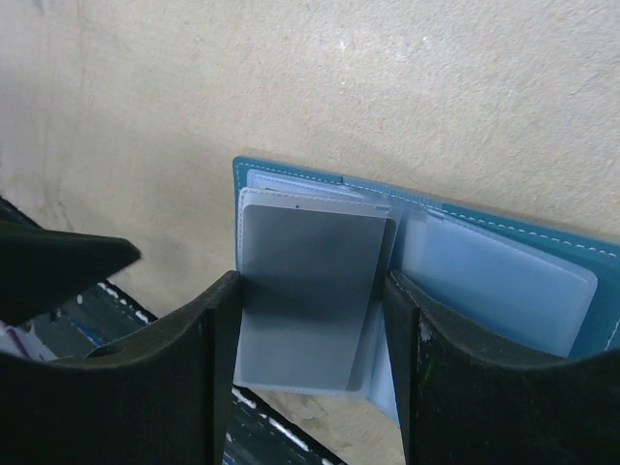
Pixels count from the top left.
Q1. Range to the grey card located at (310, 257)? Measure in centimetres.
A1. 14 centimetres

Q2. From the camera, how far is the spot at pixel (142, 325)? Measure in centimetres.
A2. 28 centimetres

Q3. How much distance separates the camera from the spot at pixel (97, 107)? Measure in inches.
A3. 9 inches

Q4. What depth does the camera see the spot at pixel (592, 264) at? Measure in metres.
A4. 0.11 metres

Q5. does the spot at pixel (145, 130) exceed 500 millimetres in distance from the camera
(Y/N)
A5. N

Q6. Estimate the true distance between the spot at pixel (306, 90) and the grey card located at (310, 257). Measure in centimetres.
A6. 7 centimetres

